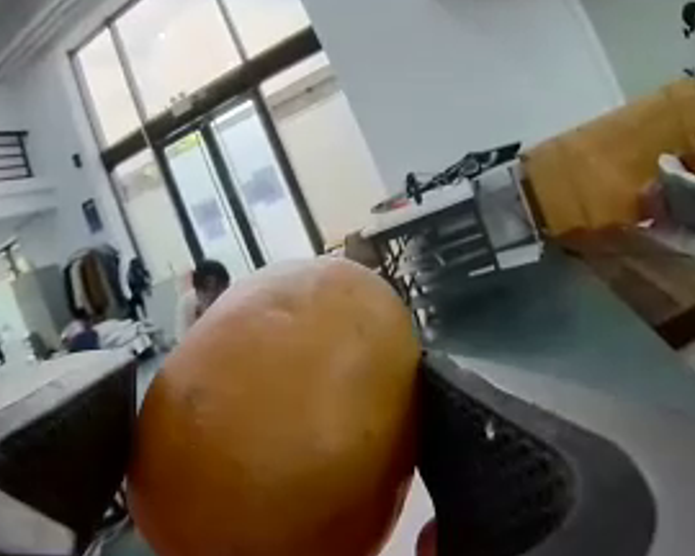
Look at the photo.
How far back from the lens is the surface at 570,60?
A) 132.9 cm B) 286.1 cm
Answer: B)
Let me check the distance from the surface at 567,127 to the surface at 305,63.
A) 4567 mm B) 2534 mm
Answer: B)
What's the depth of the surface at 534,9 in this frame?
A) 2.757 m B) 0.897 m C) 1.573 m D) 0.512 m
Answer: A)
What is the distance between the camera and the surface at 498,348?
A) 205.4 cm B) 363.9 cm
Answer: A)
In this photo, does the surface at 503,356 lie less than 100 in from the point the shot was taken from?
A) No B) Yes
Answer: B)
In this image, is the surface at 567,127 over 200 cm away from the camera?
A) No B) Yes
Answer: B)
